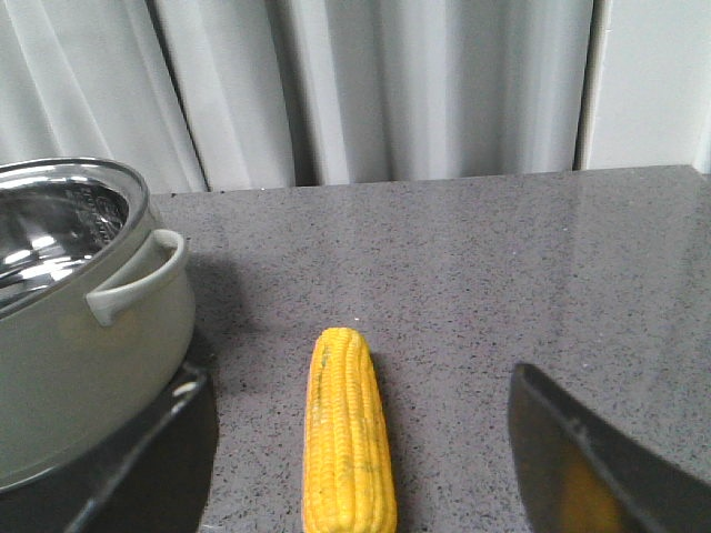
If I'm looking through this camera, how far away is the surface at 511,329 in inches? Round it. Answer: ~17 inches
Compute the depth of the surface at 118,208 in camera coordinates. (in inches) Round it. Answer: ~16 inches
The surface at 588,201 nearer to the lens than the surface at 251,179? Answer: Yes
Distance of the surface at 519,114 from the lens in inches? Round it. Answer: ~25 inches
At what distance from the camera does the surface at 393,468 appear in inches? Round it. Answer: ~13 inches
